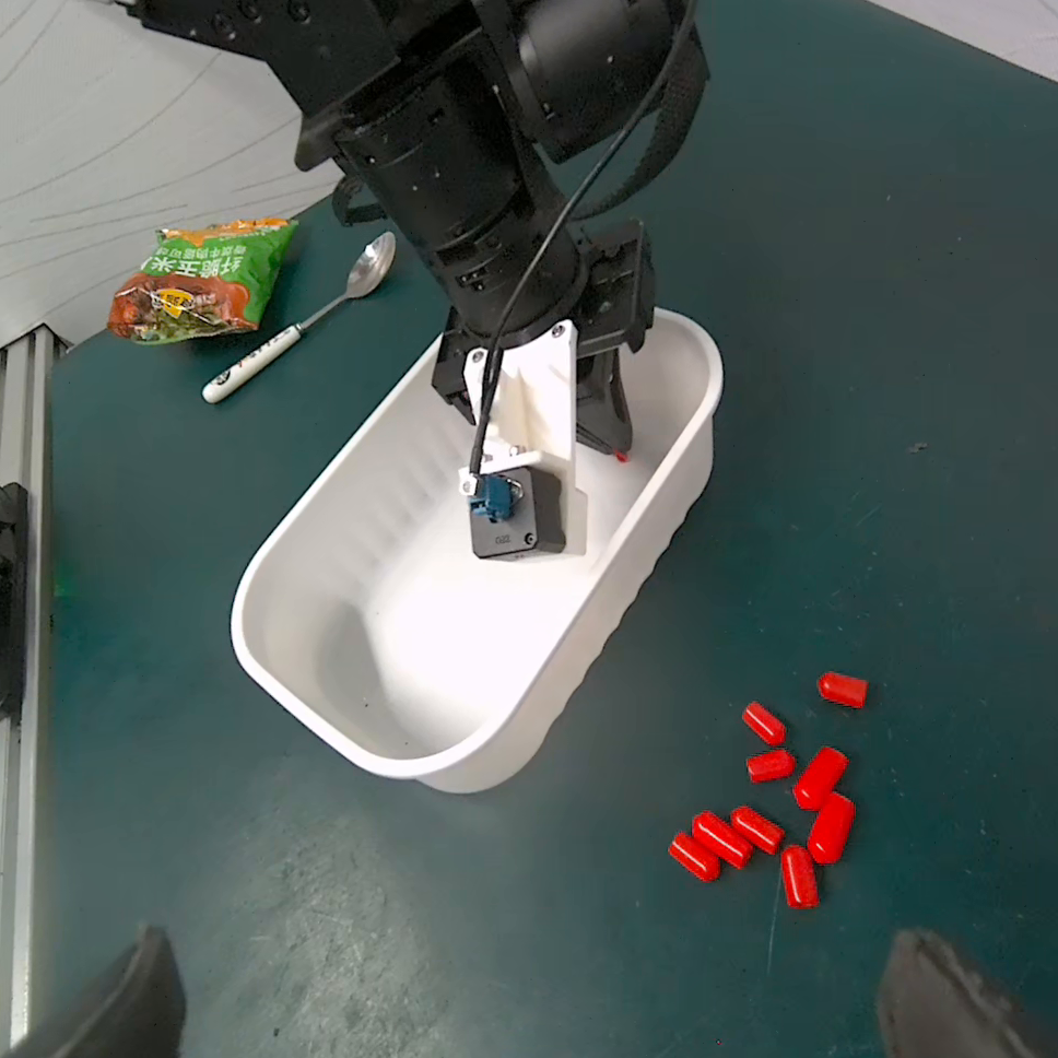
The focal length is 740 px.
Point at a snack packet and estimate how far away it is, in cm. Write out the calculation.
Pixel: (207, 280)
Edges: (117, 291), (278, 273)
Apparent span = sqrt((278 - 117)**2 + (291 - 273)**2) = 162 px
True span ~ 12.7 cm
Depth = focal length * true span / apparent span = 740 * 12.7 / 162 = 58.0 cm
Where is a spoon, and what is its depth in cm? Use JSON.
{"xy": [374, 262], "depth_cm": 59.2}
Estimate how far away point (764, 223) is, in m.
0.505
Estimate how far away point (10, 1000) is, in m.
0.353
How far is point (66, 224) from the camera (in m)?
0.662
